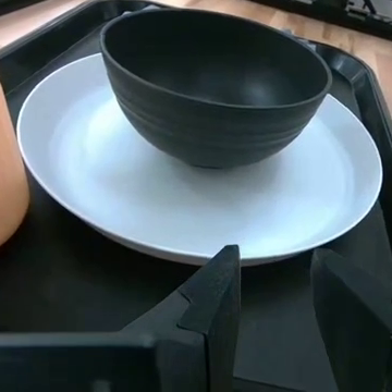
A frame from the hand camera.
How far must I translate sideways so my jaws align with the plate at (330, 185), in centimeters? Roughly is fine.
right 5 cm

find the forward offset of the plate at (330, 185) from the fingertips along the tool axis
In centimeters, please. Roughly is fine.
14 cm

